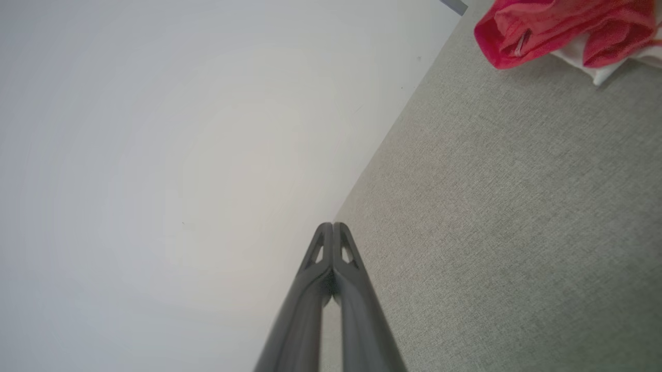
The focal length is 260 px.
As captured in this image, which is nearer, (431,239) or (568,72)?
(568,72)

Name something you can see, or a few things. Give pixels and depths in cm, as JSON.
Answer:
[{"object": "garment", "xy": [563, 31], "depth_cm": 12.9}]

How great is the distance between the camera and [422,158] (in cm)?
27.7

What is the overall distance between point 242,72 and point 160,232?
0.42 meters

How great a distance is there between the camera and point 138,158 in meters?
0.52

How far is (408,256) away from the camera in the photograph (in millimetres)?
243

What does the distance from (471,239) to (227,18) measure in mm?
510

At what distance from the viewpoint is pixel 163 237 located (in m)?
0.60

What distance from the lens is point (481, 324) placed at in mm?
161

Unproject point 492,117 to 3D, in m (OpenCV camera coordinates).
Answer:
(0.134, -0.057, 0.208)

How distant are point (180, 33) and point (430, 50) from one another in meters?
0.48

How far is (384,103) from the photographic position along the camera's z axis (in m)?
0.57

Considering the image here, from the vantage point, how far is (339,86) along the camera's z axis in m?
0.54

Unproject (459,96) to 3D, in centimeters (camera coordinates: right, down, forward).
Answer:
(13.3, -9.2, 25.9)

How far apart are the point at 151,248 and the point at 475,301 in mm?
694

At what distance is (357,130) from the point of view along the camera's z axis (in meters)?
0.60

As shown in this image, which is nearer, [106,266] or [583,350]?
[583,350]

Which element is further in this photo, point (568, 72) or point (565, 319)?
point (568, 72)
